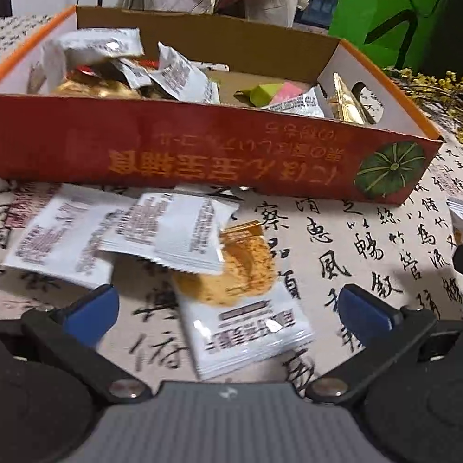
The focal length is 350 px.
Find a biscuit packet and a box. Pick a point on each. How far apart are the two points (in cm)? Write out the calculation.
Biscuit packet: pixel (241, 317), depth ≈ 16.8 cm
Box: pixel (40, 138), depth ≈ 18.9 cm
Gap in the image plane ≈ 15.6 cm
Depth gap = 18.9 - 16.8 = 2.1 cm
Total distance = sqrt(gap in the image plane^2 + depth gap^2) = sqrt(15.6^2 + 2.1^2) = 15.7 cm
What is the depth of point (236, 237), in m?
0.201
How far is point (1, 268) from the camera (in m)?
0.165
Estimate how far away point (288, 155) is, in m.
0.222
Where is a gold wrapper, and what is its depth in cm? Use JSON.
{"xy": [347, 107], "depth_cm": 24.6}
